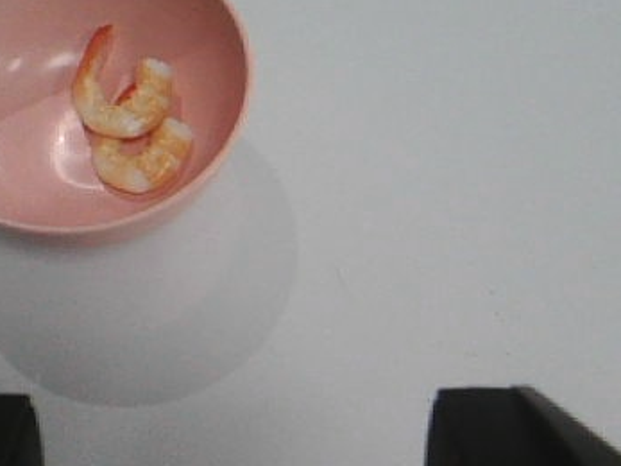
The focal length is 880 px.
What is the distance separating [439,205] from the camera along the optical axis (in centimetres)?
38.4

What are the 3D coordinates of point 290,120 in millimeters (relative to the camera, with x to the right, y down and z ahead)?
(-9, -50, 392)

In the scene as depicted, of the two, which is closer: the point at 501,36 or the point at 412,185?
the point at 412,185

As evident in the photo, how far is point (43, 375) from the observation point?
13.13 inches

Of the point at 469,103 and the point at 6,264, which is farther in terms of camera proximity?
the point at 469,103

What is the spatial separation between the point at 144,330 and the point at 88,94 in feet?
0.338

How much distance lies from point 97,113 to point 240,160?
65 millimetres

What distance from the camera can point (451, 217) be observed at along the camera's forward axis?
0.382m

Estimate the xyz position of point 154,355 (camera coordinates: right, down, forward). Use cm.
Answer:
(-6.1, 4.8, 34.2)

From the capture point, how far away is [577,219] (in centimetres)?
38.8

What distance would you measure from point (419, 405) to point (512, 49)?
17.7cm

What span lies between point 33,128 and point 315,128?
123 millimetres

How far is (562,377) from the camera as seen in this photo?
0.359 meters

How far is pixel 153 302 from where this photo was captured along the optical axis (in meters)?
0.351

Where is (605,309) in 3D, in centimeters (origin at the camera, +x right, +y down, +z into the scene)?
(11.8, 3.0, 37.3)

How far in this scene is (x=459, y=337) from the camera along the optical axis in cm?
36.0

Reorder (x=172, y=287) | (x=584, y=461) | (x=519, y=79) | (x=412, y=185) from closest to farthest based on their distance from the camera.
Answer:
(x=584, y=461) < (x=172, y=287) < (x=412, y=185) < (x=519, y=79)

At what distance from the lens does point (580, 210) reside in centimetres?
39.1

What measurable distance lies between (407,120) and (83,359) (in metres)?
0.175

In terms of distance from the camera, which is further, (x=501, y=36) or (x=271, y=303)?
(x=501, y=36)

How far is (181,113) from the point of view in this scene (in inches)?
14.31

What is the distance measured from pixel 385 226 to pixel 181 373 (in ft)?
0.348

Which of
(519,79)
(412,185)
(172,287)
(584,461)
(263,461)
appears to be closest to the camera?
(584,461)
